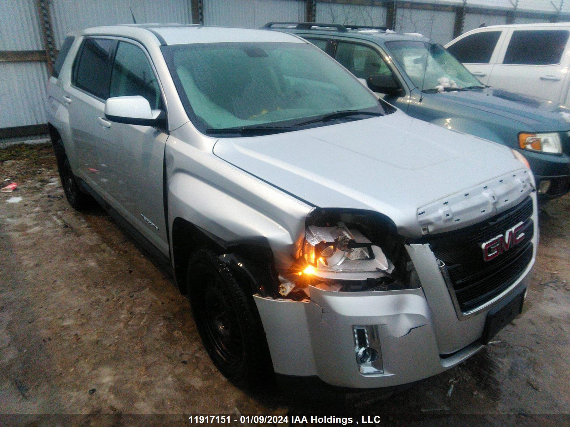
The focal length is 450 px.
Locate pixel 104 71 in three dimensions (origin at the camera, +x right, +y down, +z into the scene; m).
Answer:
(-1.41, -1.11, 3.51)

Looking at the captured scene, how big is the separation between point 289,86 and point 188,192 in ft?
3.67

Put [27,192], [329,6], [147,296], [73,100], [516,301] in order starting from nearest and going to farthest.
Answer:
[516,301] < [147,296] < [73,100] < [27,192] < [329,6]

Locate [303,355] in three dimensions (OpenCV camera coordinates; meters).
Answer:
(0.08, 0.59, 1.86)

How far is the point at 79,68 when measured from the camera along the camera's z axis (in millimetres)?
3984

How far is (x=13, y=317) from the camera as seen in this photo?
3.04 meters

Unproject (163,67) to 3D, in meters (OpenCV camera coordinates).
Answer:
(-0.73, -0.87, 2.69)

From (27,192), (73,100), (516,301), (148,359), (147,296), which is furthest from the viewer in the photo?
(27,192)

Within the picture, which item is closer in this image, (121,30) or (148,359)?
(148,359)

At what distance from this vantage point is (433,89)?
4.85 meters

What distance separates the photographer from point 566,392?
2424 millimetres

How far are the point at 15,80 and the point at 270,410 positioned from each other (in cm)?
715

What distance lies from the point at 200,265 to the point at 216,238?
265mm

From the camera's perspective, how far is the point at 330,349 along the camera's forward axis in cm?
178

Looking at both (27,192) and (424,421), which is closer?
(424,421)

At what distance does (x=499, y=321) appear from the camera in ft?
6.88

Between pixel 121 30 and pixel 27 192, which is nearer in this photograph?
pixel 121 30

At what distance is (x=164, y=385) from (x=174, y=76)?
176 centimetres

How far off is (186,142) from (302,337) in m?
1.24

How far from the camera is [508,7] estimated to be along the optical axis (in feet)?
48.1

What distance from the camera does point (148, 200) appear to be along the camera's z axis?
286 cm

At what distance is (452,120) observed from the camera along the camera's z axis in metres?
4.34

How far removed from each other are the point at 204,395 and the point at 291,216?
1199 mm
